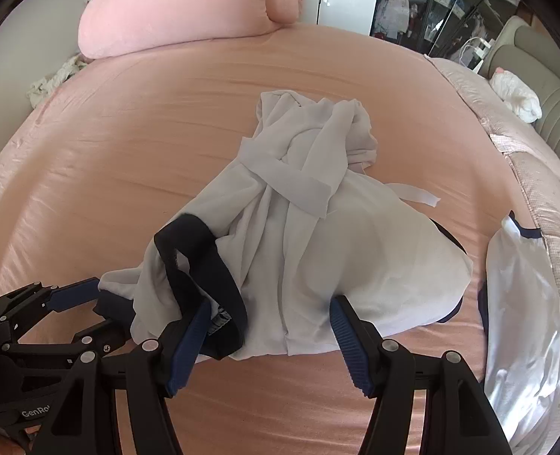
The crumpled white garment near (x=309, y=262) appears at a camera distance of 0.112 m.
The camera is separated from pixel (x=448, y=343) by 0.133 m.
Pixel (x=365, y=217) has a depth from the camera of 0.114 m.
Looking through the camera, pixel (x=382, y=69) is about 0.405 m away.
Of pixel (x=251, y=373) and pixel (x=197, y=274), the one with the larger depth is pixel (x=251, y=373).
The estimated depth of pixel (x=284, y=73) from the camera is 0.334 m.
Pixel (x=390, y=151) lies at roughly 0.238 m from the camera.
